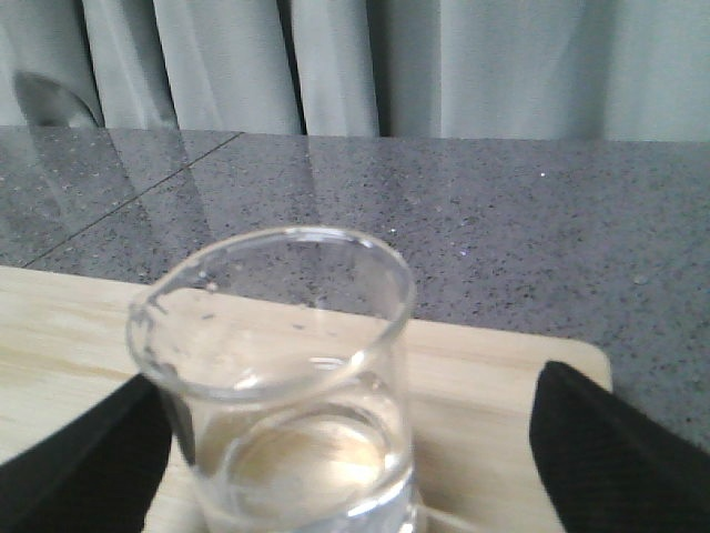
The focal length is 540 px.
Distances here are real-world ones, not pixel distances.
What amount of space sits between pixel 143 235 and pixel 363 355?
0.232 meters

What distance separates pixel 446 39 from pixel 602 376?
0.279 metres

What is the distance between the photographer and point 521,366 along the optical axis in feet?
0.520

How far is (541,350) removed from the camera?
0.164 m

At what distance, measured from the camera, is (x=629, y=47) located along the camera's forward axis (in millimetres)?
359

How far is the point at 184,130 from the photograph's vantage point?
48.1 centimetres

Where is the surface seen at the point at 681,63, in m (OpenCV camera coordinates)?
(0.203, -0.120, 0.345)

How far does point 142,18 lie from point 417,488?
1.464 feet

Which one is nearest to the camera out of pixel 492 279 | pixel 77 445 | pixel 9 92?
pixel 77 445

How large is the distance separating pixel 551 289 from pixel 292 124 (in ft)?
0.952

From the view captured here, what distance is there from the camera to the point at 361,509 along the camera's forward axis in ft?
0.367

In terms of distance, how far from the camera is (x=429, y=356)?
0.166 meters

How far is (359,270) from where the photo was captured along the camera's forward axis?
13.4 centimetres

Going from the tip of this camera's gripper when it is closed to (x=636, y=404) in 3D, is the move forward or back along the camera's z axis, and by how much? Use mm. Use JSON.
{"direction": "forward", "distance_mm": 50}

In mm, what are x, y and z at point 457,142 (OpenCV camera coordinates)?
(71, -81, 392)

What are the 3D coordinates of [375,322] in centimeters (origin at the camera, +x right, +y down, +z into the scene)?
(0.4, 1.8, 14.4)

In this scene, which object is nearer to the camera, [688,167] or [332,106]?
[688,167]

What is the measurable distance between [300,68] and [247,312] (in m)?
0.346

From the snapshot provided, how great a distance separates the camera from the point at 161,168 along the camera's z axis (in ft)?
1.306

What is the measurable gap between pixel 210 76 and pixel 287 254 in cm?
36.9

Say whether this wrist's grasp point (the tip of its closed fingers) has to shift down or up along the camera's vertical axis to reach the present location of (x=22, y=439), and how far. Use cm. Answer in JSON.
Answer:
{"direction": "down", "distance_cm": 2.0}

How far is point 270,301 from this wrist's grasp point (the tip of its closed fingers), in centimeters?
3.1

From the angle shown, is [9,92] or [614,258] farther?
[9,92]

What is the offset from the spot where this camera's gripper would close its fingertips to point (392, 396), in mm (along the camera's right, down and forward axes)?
(8, 4, 18)

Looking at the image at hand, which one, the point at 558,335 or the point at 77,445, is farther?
the point at 558,335

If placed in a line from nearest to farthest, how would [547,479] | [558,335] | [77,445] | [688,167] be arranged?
[77,445] → [547,479] → [558,335] → [688,167]

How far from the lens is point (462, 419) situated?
0.144 metres
